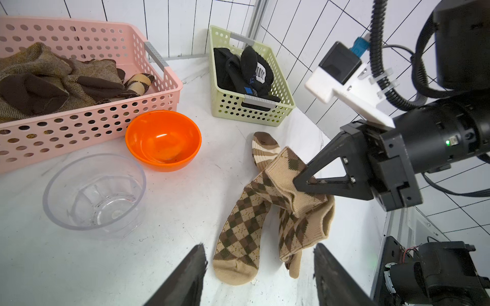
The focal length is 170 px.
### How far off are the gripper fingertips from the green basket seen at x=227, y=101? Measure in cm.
I'd put it at 34.2 centimetres.

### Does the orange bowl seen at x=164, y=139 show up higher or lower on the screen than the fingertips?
The orange bowl seen at x=164, y=139 is higher in the photo.

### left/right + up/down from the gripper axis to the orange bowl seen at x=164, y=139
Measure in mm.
Move the gripper 165 millimetres left and 34 millimetres down.

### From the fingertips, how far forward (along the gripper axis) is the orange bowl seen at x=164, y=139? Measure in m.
Around 0.234 metres forward.

